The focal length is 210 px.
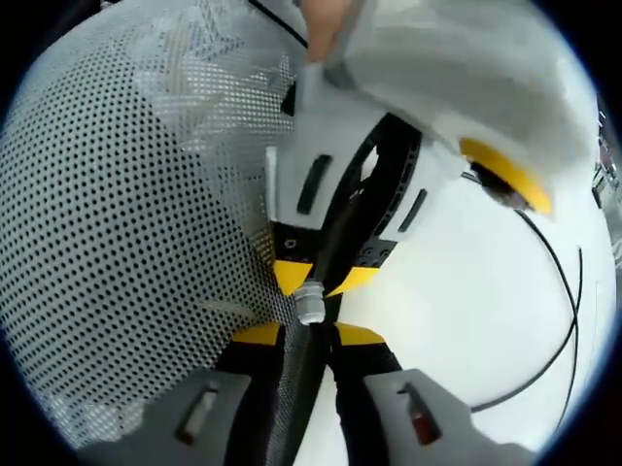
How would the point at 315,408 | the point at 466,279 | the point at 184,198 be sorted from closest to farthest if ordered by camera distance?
the point at 184,198, the point at 315,408, the point at 466,279

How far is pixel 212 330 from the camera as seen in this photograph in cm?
7.6

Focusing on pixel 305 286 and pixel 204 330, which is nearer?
pixel 204 330

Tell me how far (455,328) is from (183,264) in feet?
0.563

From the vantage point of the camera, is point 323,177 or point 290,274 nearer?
point 323,177

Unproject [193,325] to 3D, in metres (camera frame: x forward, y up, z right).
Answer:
(0.069, -0.037, -0.048)

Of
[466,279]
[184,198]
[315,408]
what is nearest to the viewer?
[184,198]

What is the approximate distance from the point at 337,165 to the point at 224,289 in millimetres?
71

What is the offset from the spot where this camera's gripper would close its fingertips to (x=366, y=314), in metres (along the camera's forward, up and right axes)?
(0.003, 0.009, 0.034)

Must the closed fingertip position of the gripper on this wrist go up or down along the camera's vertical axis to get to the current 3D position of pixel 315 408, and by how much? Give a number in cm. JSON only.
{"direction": "down", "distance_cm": 5.1}

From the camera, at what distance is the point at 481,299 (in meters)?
0.118

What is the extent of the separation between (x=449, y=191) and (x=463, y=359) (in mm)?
154

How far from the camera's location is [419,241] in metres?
0.148

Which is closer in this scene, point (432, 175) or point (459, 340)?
point (432, 175)

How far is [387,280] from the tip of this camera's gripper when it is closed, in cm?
6.1

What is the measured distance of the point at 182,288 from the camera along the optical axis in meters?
0.066

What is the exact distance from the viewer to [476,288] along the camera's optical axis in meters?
0.123

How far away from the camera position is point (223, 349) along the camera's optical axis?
0.077 m

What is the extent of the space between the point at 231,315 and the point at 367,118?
99 millimetres

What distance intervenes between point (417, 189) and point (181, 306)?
113 millimetres

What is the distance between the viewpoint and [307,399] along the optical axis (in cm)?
10.7

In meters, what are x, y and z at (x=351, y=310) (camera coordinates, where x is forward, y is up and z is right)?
(0.131, -0.050, 0.028)

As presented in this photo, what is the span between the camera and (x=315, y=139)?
0.066 m

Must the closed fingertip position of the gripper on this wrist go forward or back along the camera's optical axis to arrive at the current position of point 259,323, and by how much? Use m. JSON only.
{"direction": "back", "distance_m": 0.027}

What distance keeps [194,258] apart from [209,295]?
17 mm

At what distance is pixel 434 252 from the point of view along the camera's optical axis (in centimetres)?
14.2

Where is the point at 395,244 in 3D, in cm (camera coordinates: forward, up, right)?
(10.9, -0.4, 4.7)
